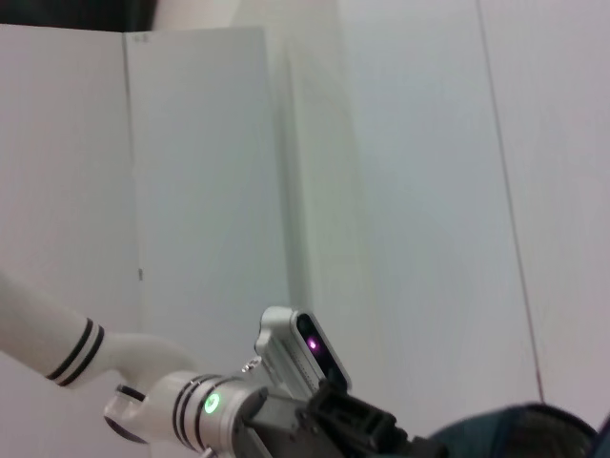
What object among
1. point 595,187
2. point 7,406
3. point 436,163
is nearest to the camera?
point 595,187

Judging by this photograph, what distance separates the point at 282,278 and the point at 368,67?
624mm

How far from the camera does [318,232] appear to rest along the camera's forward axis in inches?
52.32

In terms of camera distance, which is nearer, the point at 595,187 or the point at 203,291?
the point at 595,187

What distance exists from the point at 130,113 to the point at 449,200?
0.933m

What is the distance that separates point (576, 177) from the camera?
0.630m

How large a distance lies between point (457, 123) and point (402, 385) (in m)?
0.458

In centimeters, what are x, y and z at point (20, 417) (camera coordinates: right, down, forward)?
(-66.6, 42.8, 133.3)

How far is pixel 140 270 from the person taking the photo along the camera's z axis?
1.427 m

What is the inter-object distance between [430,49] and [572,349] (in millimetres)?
483

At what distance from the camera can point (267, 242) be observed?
1.497m

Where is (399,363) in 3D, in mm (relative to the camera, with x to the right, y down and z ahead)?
(154, 232, 1011)

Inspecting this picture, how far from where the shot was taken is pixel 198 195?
148.4cm

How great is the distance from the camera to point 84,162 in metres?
1.424

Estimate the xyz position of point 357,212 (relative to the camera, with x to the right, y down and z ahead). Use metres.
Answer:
(0.092, -0.036, 1.140)

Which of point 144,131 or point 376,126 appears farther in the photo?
point 144,131

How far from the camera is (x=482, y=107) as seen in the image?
2.582 feet

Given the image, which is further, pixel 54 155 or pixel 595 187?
pixel 54 155

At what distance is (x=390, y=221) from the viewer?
1027 mm

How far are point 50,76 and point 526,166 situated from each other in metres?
1.172

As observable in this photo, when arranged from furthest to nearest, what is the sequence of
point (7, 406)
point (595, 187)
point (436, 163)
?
point (7, 406) → point (436, 163) → point (595, 187)

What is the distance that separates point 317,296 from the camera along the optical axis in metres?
1.348

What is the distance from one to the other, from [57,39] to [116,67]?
146 mm
